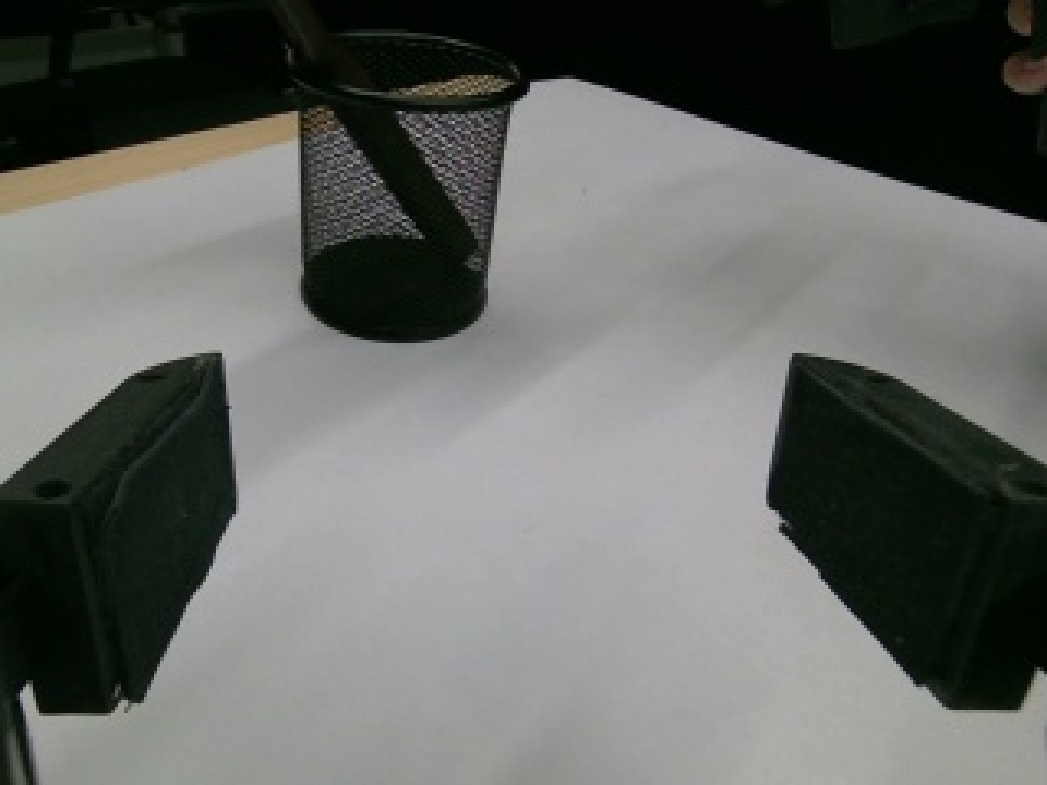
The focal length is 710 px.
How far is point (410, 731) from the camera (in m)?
0.171
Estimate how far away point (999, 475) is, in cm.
7.2
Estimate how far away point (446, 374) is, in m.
0.283
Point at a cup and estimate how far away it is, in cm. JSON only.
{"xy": [404, 125], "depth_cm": 23.7}
